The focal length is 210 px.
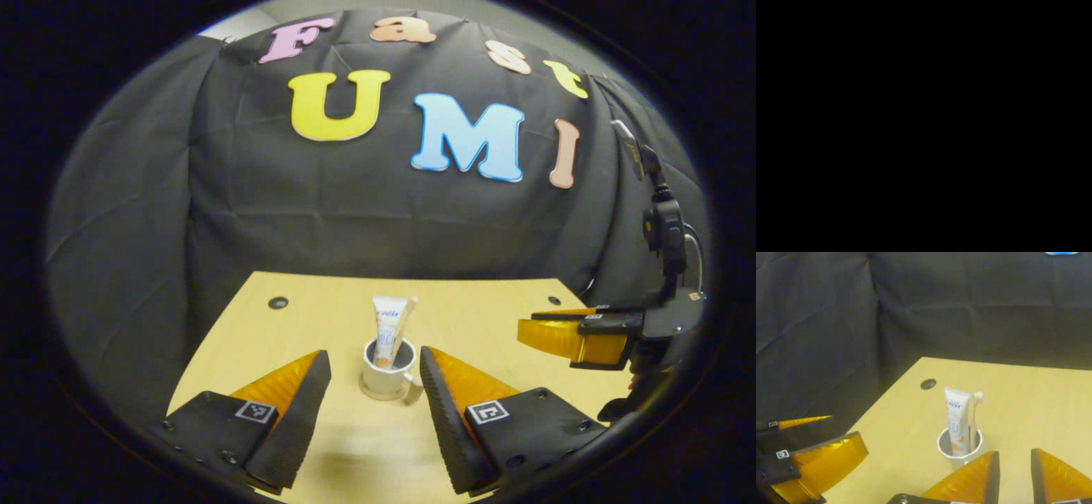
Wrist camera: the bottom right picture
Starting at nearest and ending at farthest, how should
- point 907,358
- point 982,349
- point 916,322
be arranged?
point 982,349, point 916,322, point 907,358

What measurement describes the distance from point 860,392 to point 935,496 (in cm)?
93.3

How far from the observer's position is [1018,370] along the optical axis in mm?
536

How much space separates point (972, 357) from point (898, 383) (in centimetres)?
29.2

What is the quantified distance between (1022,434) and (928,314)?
1.940 ft

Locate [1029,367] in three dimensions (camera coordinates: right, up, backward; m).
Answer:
(0.298, 0.031, -0.530)

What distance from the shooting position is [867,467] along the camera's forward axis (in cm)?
45.9

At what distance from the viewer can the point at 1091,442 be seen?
277 millimetres

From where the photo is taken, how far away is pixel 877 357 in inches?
40.02

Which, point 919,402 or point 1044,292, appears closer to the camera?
point 1044,292

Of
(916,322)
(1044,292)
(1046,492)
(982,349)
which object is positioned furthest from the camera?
(916,322)

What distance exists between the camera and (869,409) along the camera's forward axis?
0.643 metres

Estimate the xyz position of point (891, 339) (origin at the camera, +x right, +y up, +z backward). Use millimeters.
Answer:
(-175, 207, -1023)

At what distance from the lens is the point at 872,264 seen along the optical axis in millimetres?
822

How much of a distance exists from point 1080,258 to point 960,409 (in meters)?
0.472

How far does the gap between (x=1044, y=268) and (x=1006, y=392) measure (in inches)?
15.06

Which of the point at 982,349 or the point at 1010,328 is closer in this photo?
the point at 1010,328

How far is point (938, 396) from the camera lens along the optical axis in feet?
1.894

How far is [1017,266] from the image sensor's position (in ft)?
1.415

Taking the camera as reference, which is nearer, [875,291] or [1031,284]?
[1031,284]

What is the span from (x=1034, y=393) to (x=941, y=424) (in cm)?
24.4

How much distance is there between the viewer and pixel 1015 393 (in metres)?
0.473

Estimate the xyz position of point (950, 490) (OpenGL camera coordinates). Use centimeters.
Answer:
(0.7, -6.9, -9.8)
